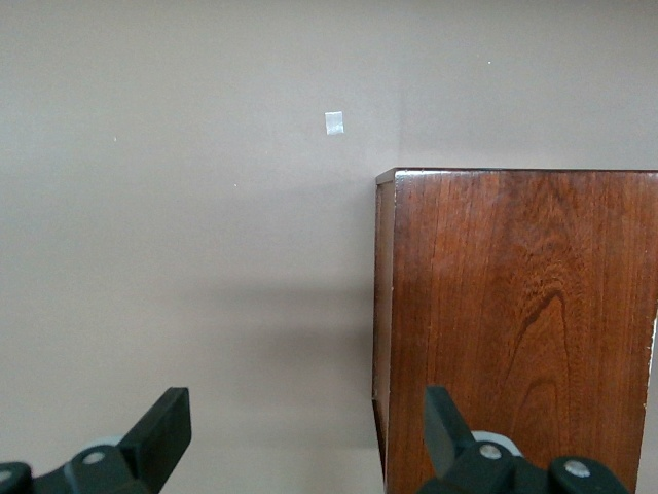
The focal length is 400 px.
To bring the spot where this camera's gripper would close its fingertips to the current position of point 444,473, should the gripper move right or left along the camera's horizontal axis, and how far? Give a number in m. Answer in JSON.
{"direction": "right", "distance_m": 0.043}

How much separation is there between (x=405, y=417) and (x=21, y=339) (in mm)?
591

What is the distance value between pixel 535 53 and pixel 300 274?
449 mm

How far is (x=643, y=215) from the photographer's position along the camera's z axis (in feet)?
1.20

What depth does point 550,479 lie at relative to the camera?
0.326 feet

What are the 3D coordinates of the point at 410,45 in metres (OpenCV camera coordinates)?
(0.108, -0.282, 0.544)

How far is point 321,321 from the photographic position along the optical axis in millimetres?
597

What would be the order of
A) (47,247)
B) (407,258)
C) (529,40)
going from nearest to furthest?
(407,258)
(529,40)
(47,247)

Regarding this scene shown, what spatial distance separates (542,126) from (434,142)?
6.04 inches

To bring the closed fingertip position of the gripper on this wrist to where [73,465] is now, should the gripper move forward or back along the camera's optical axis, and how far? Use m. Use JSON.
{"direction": "back", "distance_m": 0.062}

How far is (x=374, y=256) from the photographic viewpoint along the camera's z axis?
22.88 inches

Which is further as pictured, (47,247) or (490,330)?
(47,247)

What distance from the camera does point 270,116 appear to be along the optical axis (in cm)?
55.8

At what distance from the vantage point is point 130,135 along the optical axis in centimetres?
56.3

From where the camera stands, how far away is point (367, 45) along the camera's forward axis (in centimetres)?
54.4

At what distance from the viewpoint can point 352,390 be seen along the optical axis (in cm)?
61.1

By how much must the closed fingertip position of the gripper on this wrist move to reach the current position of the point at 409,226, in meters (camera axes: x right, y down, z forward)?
(0.082, -0.085, 0.205)

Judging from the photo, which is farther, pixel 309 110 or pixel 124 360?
pixel 124 360

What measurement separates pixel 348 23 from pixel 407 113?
0.15 metres

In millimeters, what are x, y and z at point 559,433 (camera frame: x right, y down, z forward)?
(229, 183, 397)

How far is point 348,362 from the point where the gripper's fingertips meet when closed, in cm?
45.5

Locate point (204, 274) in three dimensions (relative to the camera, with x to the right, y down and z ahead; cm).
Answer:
(-19.0, 3.4, 59.0)

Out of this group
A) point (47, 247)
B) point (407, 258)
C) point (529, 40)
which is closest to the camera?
point (407, 258)

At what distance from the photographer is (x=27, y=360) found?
2.005 ft

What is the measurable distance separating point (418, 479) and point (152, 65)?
61.4 cm

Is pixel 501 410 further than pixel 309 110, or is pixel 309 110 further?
pixel 309 110

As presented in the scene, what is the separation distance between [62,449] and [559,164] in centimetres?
87.6
